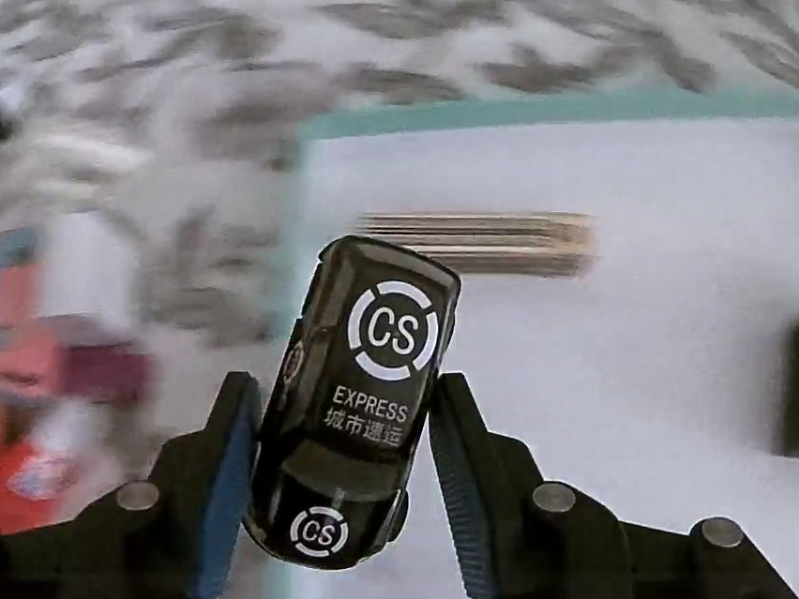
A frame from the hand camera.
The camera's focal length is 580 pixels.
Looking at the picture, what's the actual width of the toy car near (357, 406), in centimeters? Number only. 2.9
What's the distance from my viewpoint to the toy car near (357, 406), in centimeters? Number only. 10.1
